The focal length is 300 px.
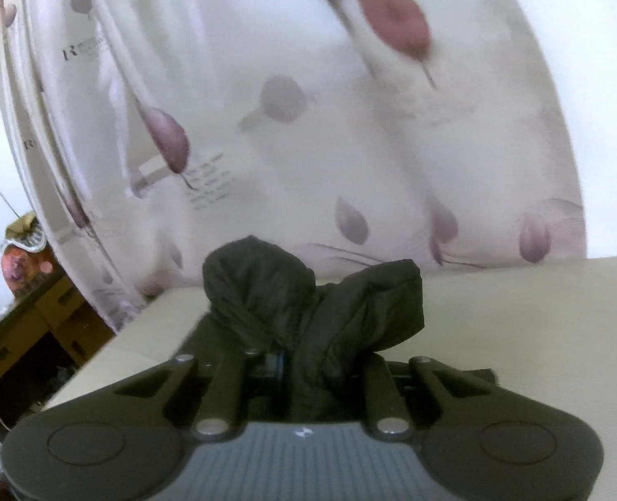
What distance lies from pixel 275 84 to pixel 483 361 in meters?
0.447

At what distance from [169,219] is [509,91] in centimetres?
71.3

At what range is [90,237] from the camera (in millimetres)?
757

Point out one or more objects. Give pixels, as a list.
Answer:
- black garment (314, 302)

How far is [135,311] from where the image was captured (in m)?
1.060

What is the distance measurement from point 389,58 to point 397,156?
0.469ft

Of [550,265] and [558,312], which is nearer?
[558,312]

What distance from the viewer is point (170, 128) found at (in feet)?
1.438

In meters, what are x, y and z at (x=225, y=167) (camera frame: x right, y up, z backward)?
(-0.137, 0.138, -0.480)

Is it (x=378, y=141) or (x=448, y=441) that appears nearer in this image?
(x=448, y=441)

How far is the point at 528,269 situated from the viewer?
35.8 cm

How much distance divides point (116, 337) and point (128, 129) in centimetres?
52.5

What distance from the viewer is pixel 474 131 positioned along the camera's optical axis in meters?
0.295

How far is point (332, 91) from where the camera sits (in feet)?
1.214

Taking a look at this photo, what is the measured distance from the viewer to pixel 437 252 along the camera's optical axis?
1.418 feet

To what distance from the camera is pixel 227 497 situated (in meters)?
0.036

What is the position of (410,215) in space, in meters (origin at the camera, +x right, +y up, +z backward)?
(0.150, 0.052, -0.427)

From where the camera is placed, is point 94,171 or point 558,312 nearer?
point 558,312
